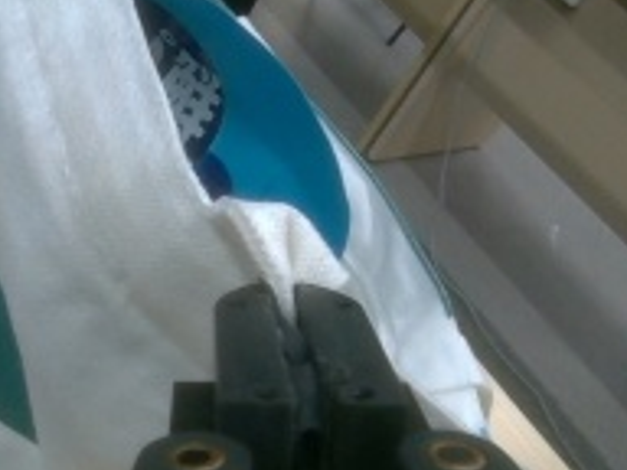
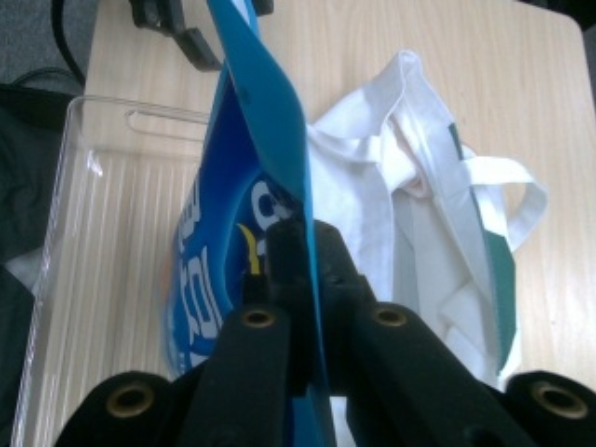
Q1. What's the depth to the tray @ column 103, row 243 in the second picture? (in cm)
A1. 30.9 cm

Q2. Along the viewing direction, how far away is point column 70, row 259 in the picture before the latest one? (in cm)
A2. 14.3 cm

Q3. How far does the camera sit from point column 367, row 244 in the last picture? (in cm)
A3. 30.4 cm

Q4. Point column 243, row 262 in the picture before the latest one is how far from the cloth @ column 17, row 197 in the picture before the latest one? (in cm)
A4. 6.2 cm

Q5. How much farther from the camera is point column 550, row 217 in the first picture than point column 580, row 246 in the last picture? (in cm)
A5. 159.8 cm

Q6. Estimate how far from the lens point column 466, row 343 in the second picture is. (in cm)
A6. 34.5 cm

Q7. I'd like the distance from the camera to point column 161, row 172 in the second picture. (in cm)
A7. 33.9 cm

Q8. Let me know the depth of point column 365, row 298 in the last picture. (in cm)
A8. 8.1 cm

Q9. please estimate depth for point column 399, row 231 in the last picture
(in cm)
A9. 39.2 cm

